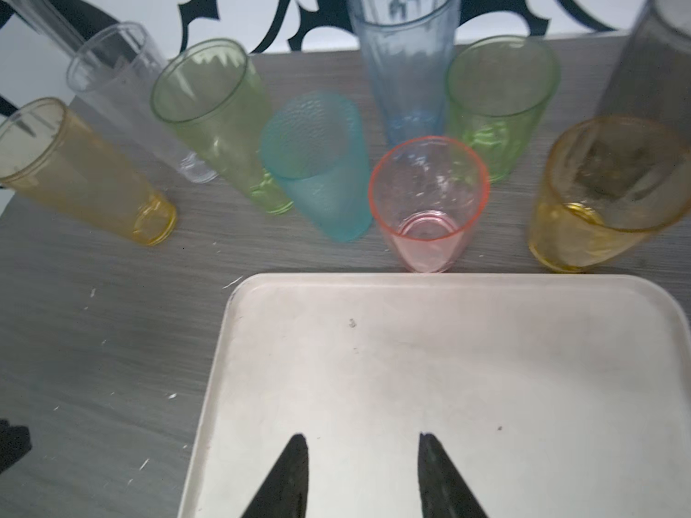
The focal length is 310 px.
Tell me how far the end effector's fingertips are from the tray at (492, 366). 18.7 cm in a straight line.
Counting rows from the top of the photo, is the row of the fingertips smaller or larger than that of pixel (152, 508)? The row number is smaller for the fingertips.
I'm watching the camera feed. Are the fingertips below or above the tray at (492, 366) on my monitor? In the image, the fingertips are below the tray at (492, 366).
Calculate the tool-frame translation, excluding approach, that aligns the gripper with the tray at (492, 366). Shift 9.7 cm right and 9.1 cm down.
